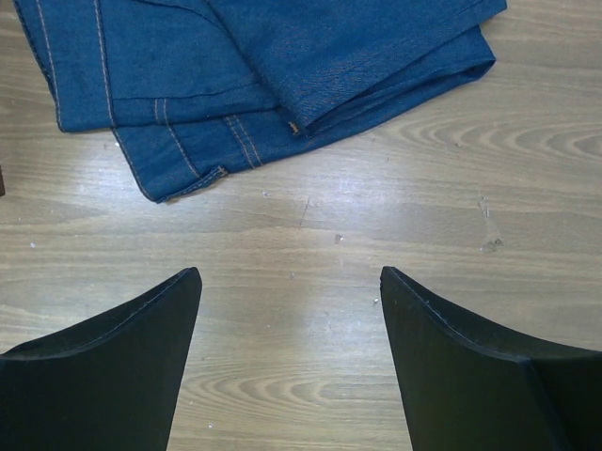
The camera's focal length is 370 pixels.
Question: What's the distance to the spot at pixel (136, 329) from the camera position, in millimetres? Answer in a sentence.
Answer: From where the picture was taken, the spot at pixel (136, 329) is about 93mm away.

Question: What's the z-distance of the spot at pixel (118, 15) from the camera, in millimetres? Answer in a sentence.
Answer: The depth of the spot at pixel (118, 15) is 259mm.

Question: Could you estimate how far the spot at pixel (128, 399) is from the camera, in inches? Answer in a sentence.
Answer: The distance from the camera to the spot at pixel (128, 399) is 3.5in.

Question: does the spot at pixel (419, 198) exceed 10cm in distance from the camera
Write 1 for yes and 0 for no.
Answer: 1

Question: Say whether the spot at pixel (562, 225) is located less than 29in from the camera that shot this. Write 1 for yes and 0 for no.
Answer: 1

